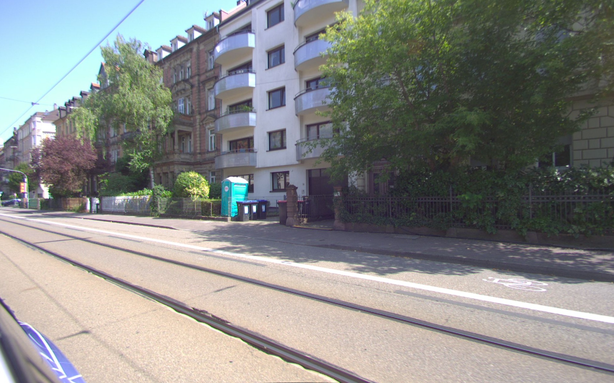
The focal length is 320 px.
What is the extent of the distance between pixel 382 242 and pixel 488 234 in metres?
3.00

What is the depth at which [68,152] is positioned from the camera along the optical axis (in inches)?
1349

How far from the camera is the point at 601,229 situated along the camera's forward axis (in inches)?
296

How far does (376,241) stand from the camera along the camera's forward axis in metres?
9.29

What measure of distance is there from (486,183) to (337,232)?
194 inches

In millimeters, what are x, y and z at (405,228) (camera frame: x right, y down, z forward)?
(3414, 1223, 10530)

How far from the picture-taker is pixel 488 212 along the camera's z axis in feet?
29.6

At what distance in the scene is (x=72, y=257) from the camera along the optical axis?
797 centimetres

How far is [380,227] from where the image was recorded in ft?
36.7

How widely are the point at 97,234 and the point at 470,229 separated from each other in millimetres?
13836

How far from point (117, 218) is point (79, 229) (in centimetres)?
700

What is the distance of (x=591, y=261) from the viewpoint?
242 inches

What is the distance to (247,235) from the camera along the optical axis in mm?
12244

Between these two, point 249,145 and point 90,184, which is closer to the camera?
point 249,145

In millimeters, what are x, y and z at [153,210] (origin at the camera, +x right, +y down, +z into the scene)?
(-10325, 1352, 22116)

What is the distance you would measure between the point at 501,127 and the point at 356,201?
5144 millimetres

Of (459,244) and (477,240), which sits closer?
(459,244)

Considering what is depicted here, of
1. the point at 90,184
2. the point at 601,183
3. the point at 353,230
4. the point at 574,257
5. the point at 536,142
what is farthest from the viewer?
the point at 90,184

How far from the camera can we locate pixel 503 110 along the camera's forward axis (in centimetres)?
899

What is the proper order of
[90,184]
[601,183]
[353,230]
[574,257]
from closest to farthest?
[574,257] < [601,183] < [353,230] < [90,184]

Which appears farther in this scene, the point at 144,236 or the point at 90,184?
the point at 90,184

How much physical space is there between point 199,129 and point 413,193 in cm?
2344

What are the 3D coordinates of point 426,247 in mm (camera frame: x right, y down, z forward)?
(3195, 1424, 8230)
